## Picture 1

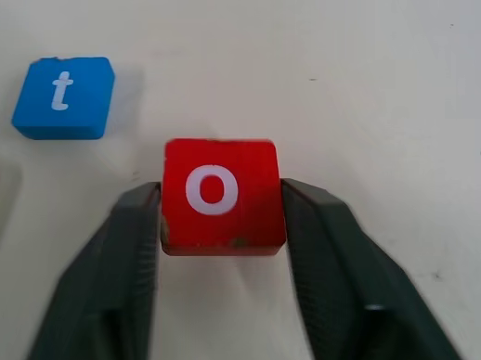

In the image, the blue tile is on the left.
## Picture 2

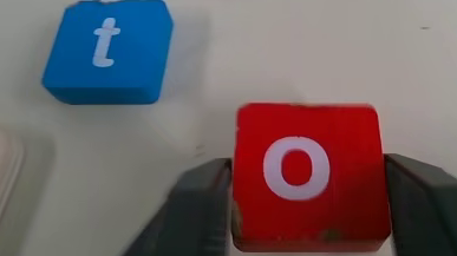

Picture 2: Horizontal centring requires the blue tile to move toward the right.
